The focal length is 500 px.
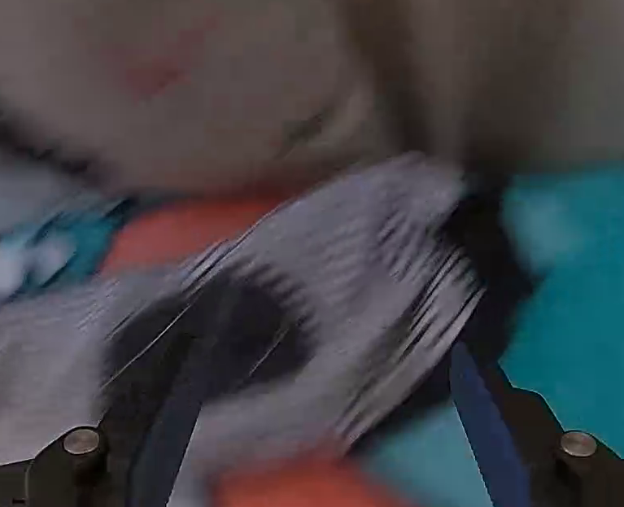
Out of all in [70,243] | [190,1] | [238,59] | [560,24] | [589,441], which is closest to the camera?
[589,441]

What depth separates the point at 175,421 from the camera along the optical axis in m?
0.091

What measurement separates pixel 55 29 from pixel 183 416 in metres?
0.128

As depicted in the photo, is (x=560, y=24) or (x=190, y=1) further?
(x=560, y=24)

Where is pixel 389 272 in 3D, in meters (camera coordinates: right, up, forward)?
(0.031, -0.008, 0.201)

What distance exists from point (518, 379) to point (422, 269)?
61 millimetres

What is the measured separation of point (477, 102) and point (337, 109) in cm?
7.3

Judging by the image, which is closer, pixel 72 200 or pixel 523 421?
pixel 523 421

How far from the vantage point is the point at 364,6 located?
0.630 feet

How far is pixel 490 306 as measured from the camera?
0.195 metres

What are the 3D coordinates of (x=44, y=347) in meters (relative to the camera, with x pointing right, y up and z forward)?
(-0.150, -0.055, 0.249)

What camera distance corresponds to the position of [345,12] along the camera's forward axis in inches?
7.22

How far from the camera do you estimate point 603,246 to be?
0.682 ft

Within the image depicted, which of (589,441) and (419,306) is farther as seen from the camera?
(419,306)

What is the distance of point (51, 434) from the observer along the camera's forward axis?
0.713ft

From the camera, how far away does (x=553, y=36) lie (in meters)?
0.198

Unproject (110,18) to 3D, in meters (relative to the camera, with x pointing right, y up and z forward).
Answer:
(-0.065, 0.074, 0.138)

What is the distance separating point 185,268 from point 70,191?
0.118 meters

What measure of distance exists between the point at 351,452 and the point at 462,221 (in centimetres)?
10.5

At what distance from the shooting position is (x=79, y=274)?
0.895 ft

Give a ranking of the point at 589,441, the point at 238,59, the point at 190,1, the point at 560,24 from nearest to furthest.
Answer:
the point at 589,441, the point at 190,1, the point at 238,59, the point at 560,24

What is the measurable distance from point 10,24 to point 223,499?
19.5cm

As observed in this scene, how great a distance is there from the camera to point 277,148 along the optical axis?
21.9cm
